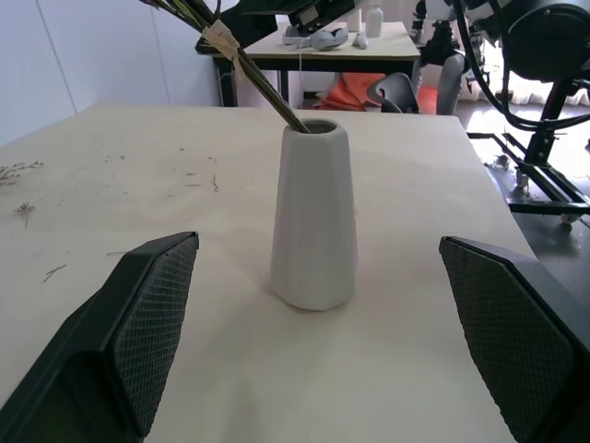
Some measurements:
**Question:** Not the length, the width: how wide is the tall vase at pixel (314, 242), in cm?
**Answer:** 5.8 centimeters

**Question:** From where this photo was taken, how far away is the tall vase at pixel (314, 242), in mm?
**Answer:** 261 millimeters

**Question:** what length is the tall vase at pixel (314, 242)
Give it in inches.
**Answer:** 5.5 inches

